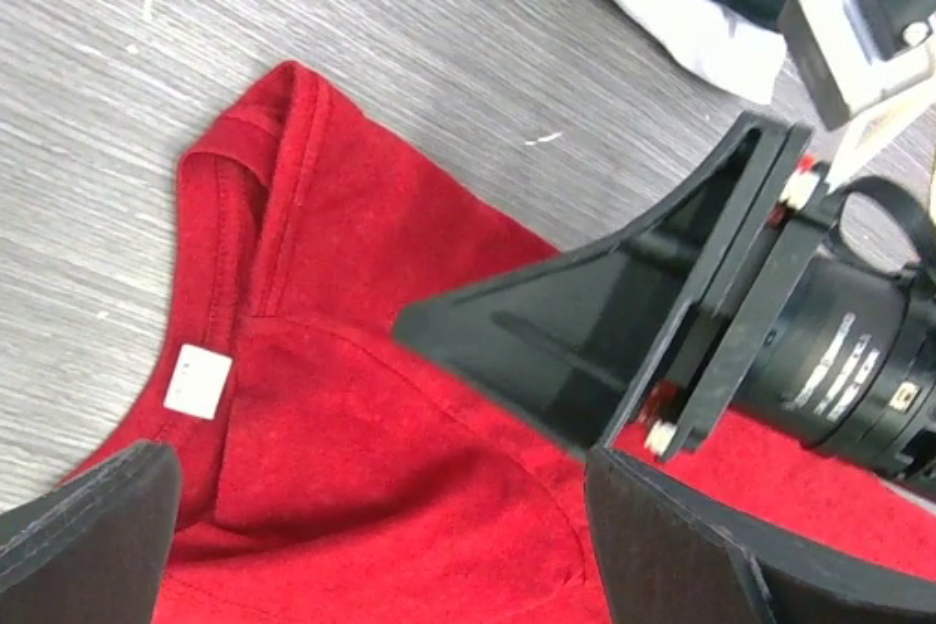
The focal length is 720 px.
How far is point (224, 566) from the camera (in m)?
0.267
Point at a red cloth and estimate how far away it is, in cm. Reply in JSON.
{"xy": [380, 568], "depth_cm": 29.5}
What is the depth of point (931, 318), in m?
0.200
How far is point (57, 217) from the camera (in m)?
0.266
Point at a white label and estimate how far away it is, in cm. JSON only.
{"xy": [200, 369], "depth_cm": 28.5}
